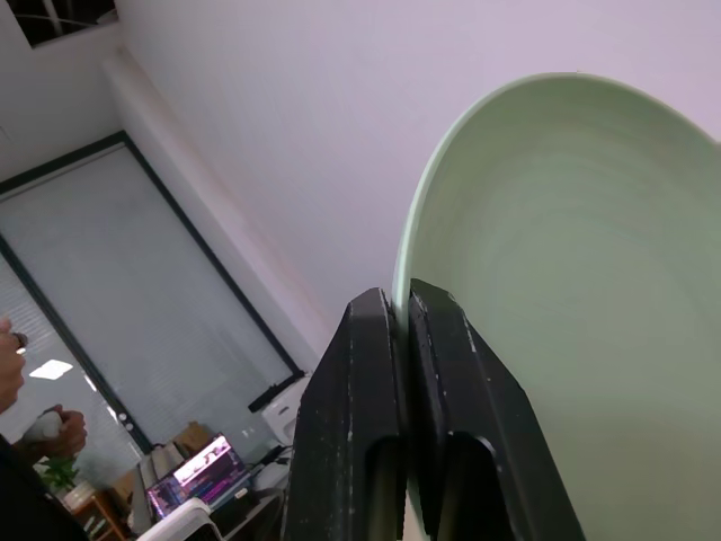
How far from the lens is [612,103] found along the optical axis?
0.141m

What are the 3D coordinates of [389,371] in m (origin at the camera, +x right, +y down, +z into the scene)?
(0.005, 0.015, 0.067)

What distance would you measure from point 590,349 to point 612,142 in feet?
0.230

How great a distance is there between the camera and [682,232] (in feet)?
0.511

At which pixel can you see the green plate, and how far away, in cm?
(586, 283), 13.6 cm

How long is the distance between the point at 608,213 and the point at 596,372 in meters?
0.055

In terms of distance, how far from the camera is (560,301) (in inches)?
5.17

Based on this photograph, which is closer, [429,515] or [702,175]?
[429,515]

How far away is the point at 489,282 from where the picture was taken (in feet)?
0.412

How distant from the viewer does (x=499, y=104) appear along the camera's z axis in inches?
4.63

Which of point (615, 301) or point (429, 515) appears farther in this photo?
point (615, 301)

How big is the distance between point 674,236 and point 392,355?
0.139m

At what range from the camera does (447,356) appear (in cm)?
6.9

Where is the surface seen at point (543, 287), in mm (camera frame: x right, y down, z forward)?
(56, 5, 131)

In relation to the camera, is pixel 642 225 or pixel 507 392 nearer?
pixel 507 392

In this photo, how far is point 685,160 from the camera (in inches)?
6.06

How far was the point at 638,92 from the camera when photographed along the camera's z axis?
0.473 ft
